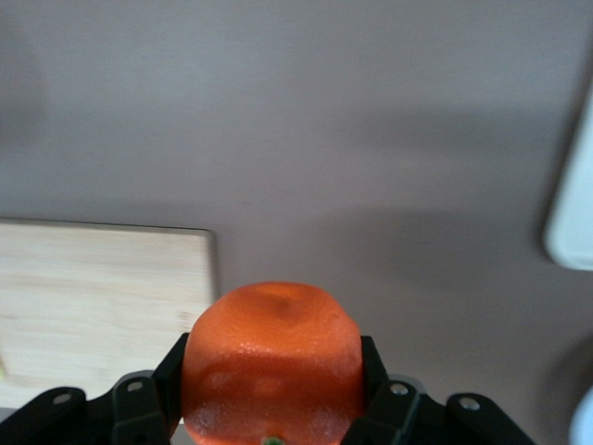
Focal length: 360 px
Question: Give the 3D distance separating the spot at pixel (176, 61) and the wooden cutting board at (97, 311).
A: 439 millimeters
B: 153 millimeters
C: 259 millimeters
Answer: C: 259 millimeters

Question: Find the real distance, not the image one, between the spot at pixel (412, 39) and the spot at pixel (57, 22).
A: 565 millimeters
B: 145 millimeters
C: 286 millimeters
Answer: C: 286 millimeters

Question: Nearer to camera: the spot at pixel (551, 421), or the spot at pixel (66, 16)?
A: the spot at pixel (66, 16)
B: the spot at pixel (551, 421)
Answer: A: the spot at pixel (66, 16)

